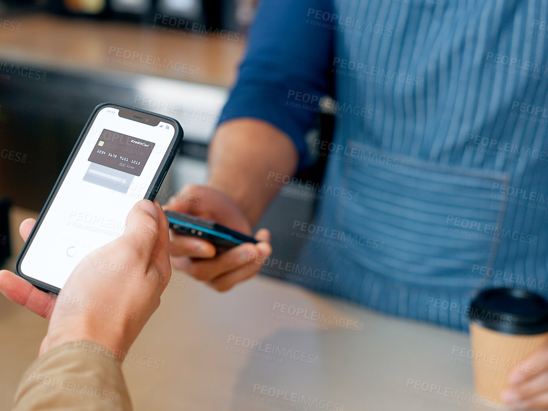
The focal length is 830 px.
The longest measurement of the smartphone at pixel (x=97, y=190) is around 6.3 inches.
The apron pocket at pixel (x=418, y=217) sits 33.0 inches from the camera.
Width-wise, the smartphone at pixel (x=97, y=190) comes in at 2.4 inches.
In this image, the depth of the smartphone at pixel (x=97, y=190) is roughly 25.1 inches.
